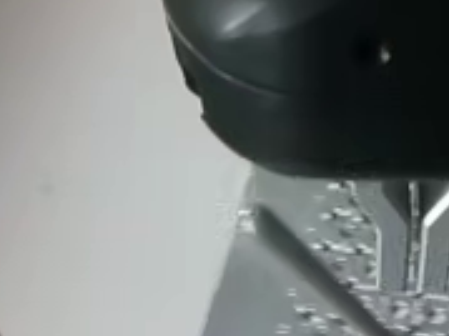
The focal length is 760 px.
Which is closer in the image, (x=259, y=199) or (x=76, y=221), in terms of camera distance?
(x=259, y=199)

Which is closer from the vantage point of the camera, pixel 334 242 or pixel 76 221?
pixel 334 242

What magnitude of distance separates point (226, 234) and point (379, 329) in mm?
137

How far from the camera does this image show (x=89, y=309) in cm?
48.1

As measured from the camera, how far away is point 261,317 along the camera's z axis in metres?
0.41

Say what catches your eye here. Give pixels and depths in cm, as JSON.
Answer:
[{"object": "thin post", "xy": [330, 289], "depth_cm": 29.9}]

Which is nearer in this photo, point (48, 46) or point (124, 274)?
point (124, 274)

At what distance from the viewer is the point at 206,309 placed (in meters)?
0.44

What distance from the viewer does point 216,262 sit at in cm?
45.2

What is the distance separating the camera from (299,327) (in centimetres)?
40.1

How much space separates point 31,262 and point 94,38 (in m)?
0.19

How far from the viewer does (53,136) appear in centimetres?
57.5

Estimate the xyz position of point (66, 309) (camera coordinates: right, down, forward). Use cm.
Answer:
(-9.7, 8.8, 49.0)

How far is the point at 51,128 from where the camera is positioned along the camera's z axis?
1.905ft

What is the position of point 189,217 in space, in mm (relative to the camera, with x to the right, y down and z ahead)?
(-21, 30, 479)

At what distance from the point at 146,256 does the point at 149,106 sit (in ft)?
0.39

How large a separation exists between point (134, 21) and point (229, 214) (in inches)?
8.48

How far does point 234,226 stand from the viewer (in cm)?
45.6
